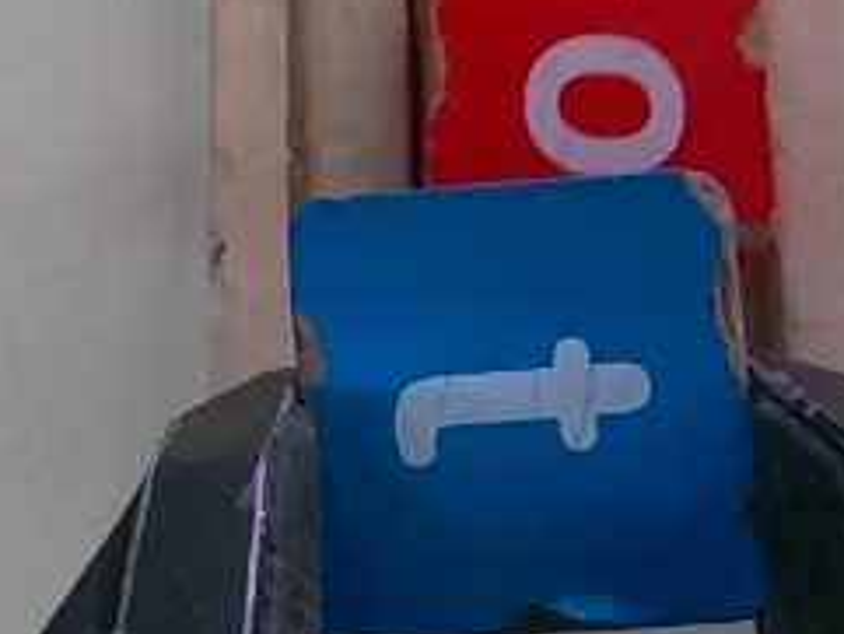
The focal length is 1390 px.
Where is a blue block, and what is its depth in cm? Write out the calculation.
Pixel: (523, 369)
Edge pixels: (508, 187), (542, 621)
Apparent span = √((542 − 508)² + (621 − 187)²) = 435 px
True span ≈ 3.1 cm
Depth = focal length × true span / apparent span = 1390 × 3.1 / 435 = 9.9 cm
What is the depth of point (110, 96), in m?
0.13
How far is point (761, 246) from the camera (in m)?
0.12
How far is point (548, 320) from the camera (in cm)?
9.6
